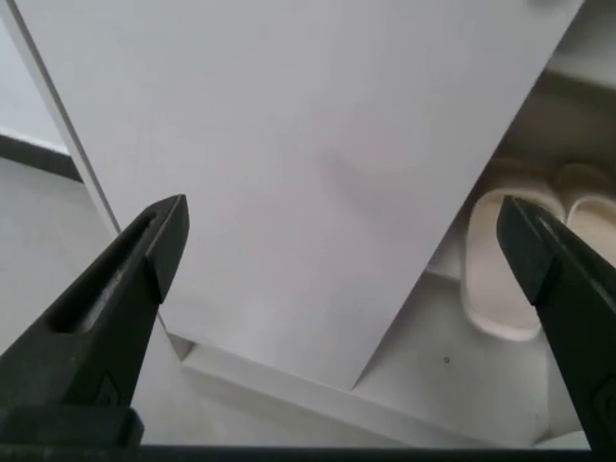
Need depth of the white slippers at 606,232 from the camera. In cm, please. Somewhere near 43.6 cm.
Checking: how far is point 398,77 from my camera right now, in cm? Close to 20.3 cm.
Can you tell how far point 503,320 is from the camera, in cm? Looks like 37.4 cm.
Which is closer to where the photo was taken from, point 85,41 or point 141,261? Point 141,261, it seems.
